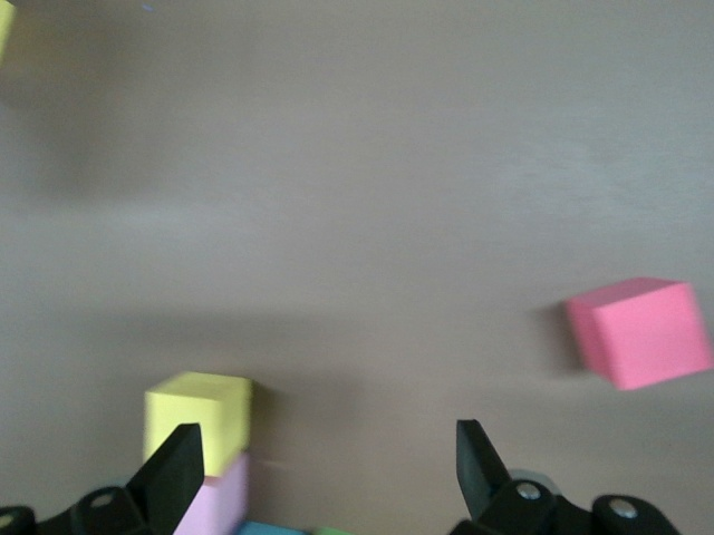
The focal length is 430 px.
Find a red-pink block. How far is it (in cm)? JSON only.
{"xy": [640, 331], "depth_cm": 28.8}
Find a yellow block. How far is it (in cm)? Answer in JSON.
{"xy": [212, 400], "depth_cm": 33.4}
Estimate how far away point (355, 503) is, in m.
0.382
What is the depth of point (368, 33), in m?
0.365
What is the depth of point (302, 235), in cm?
38.0
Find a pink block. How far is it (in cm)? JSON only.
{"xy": [219, 506], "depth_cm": 34.1}
